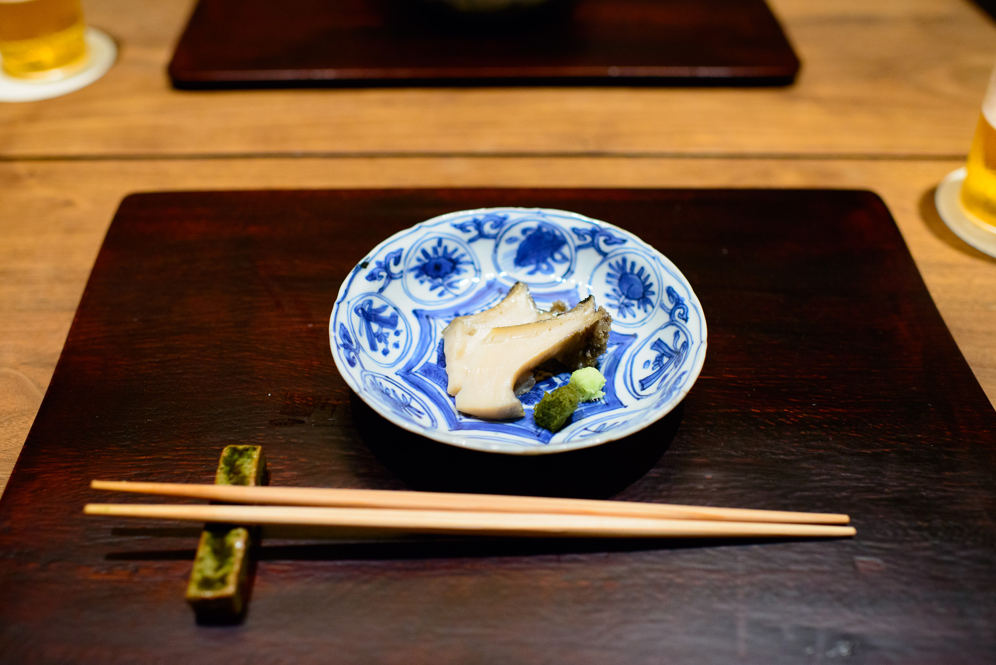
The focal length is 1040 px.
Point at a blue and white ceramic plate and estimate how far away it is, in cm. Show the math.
Pixel: (475, 282)
Endpoints: (332, 318), (705, 330)
Size in the image = sqrt((705 - 332)^2 + (330 - 318)^2) = 373 px
Actual size ≈ 13.9 cm
Depth = focal length * actual size / size in the image = 1040 * 13.9 / 373 = 38.8 cm
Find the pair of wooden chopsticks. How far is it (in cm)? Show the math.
Pixel: (466, 510)
Endpoints: (90, 504), (849, 528)
Size in the image = sqrt((849 - 90)^2 + (528 - 504)^2) = 759 px
Actual size ≈ 23.1 cm
Depth = focal length * actual size / size in the image = 1040 * 23.1 / 759 = 31.7 cm
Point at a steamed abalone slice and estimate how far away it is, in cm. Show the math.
Pixel: (528, 354)
Endpoints: (456, 400), (608, 312)
Size in the image = sqrt((608 - 456)^2 + (400 - 312)^2) = 176 px
Actual size ≈ 6.1 cm
Depth = focal length * actual size / size in the image = 1040 * 6.1 / 176 = 36.0 cm
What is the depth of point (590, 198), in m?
0.455
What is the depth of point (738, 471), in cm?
34.2
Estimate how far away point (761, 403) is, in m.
0.366
